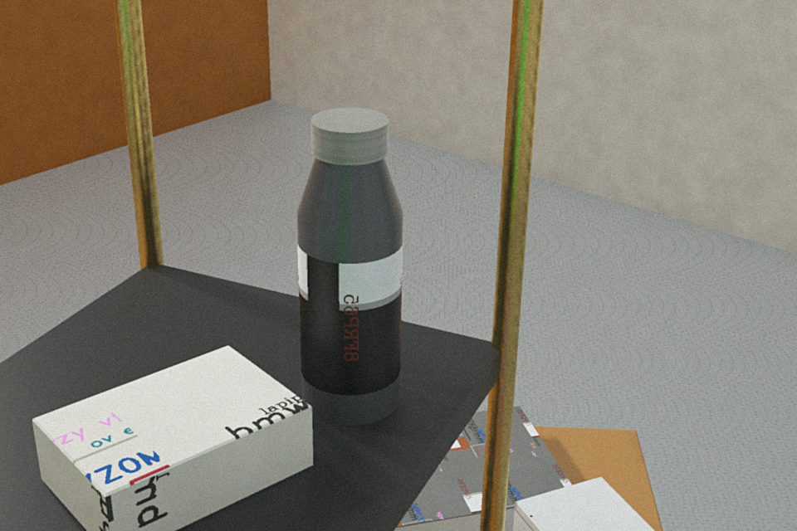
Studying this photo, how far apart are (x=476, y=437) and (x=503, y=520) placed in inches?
11.73

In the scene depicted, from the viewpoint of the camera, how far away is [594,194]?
324.0 cm

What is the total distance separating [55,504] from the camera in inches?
15.97

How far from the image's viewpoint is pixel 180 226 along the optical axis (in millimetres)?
2988

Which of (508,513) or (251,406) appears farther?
(508,513)

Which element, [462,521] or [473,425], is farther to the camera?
[473,425]

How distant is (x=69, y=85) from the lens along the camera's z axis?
3315 millimetres

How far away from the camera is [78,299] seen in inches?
102.35

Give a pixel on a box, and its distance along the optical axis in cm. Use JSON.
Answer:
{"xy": [173, 445], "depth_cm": 39.2}

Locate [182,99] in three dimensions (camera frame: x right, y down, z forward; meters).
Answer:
(-0.735, -0.563, 3.681)

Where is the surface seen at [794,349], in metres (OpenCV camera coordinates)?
(0.893, 0.190, 2.440)

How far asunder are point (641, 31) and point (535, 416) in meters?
1.29

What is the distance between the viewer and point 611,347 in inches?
95.92

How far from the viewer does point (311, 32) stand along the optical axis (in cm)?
376.5

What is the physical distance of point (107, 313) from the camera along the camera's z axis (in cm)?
53.8

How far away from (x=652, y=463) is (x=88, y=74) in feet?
7.13

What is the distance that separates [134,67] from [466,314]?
2061 millimetres

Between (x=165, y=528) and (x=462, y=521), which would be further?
(x=462, y=521)
